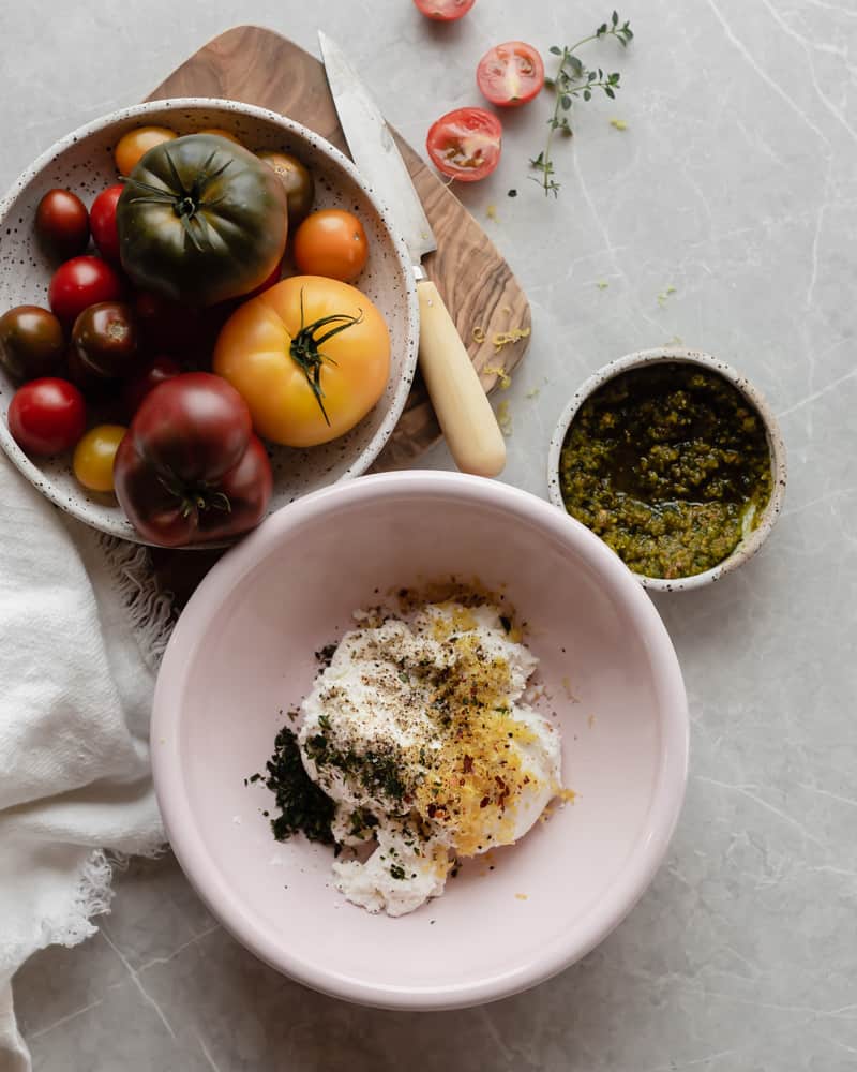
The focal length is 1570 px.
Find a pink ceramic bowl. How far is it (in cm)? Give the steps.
Location: (276, 669)
Opposite edges: (186, 609), (653, 871)
Size in the image = √((653 − 186)² + (871 − 609)²) = 535 px
Actual size ≈ 24.3 cm
Distance = focal length × actual size / size in the image = 1570 × 24.3 / 535 = 71.3 cm
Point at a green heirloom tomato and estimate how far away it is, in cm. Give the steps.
Location: (201, 220)
Opposite edges: (120, 246), (285, 194)
Size in the image = √((285 − 120)² + (246 − 194)²) = 173 px
Actual size ≈ 7.3 cm
Distance = focal length × actual size / size in the image = 1570 × 7.3 / 173 = 66.2 cm
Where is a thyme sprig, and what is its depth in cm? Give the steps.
Location: (574, 90)
Opposite edges: (536, 180), (613, 13)
Size in the image = √((613 − 536)² + (180 − 13)²) = 184 px
Actual size ≈ 9.2 cm
Distance = focal length × actual size / size in the image = 1570 × 9.2 / 184 = 78.5 cm
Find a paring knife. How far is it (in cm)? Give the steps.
Location: (421, 240)
Opposite edges: (325, 34), (489, 475)
Size in the image = √((489 − 325)² + (475 − 34)²) = 471 px
Actual size ≈ 21.8 cm
Distance = focal length × actual size / size in the image = 1570 × 21.8 / 471 = 72.7 cm
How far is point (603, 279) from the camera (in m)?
0.780
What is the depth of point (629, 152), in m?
0.784
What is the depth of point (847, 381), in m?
0.785
